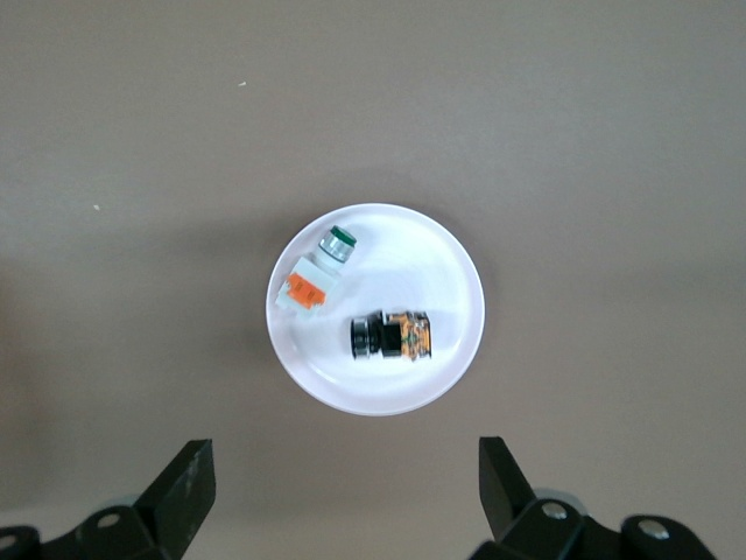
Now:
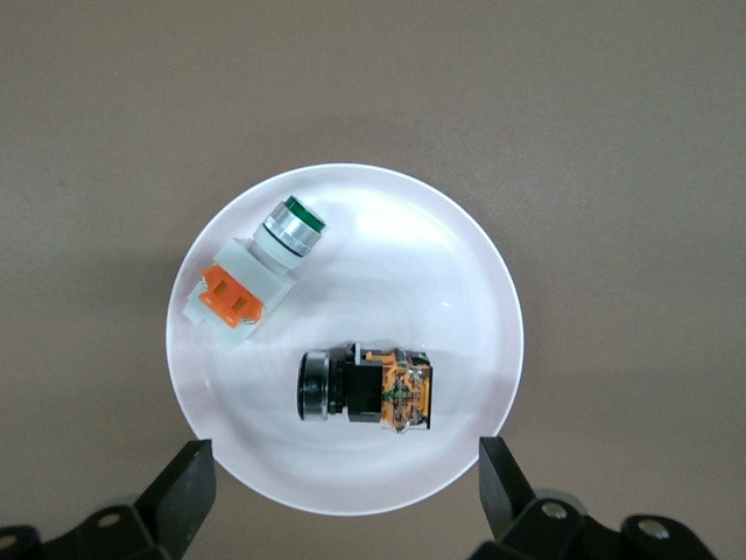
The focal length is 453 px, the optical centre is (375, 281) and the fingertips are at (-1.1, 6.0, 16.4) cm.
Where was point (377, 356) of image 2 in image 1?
[396, 317]
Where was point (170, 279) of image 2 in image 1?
[262, 281]
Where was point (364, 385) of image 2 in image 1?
[390, 335]
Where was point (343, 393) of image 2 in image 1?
[378, 341]
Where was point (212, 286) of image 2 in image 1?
[293, 286]
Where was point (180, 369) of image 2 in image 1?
[276, 336]
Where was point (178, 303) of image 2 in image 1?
[272, 297]
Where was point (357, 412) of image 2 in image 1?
[387, 351]
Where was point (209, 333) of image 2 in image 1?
[293, 313]
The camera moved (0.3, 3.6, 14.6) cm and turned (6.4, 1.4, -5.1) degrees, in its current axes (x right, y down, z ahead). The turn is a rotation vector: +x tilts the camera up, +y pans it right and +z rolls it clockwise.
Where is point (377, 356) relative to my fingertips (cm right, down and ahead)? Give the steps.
Match in image 1: (396, 317)
Lens distortion: small
With the camera's turn undone = (396, 317) rotated by (-6.4, -1.4, 5.1) degrees = (380, 370)
Parallax in y = 370 - 356 = 14 px
Pixels from centre = 370 - 281 = 89 px
Depth = (focal length × move down - pixels from centre × move ahead) / parallax = (453 × 3.6 - 89 × 14.6) / 14 = (1630.8 - 1299.4) / 14 = 331.4 / 14 = 23.7 cm
Right of the camera = (x - centre x) × depth / focal length = (377 - 375) × 23.7 / 453 = 0.1 cm
Down from the camera = (y - centre y) × depth / focal length = (356 - 281) × 23.7 / 453 = 3.9 cm
Offset = (right, down, depth) - fingertips = (0.1, 3.9, 23.7) - (-1.1, 6.0, 16.4) = (1.2, -2.1, 7.3) cm
Would the fingertips close on that exact spot? no
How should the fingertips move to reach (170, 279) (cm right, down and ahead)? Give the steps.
Match in image 1: (262, 281)
Lens distortion: small
With the camera's turn undone = (262, 281) rotated by (-6.4, -1.4, 5.1) degrees = (248, 321)
Parallax in x = 248 - 170 = 78 px
Pixels from centre = 248 - 375 = -127 px
Depth = (focal length × move right - pixels from centre × move ahead) / parallax = (453 × 0.3 - (-127) × 14.6) / 78 = (135.9 - (-1854.2)) / 78 = 1990.1 / 78 = 25.5 cm
Right of the camera = (x - centre x) × depth / focal length = (170 - 375) × 25.5 / 453 = -11.5 cm
Down from the camera = (y - centre y) × depth / focal length = (279 - 281) × 25.5 / 453 = -0.1 cm
Offset = (right, down, depth) - fingertips = (-11.5, -0.1, 25.5) - (-1.1, 6.0, 16.4) = (-10.4, -6.1, 9.1) cm
Would the fingertips close on that exact spot? no
